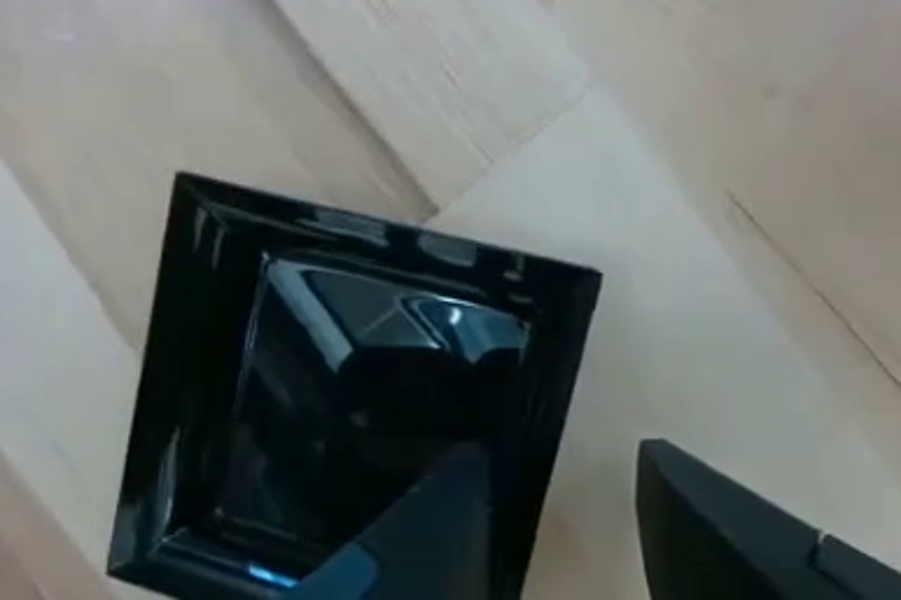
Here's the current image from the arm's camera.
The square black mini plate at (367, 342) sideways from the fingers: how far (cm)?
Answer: 3.1 centimetres left.
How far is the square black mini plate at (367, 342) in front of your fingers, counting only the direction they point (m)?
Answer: 0.012 metres.
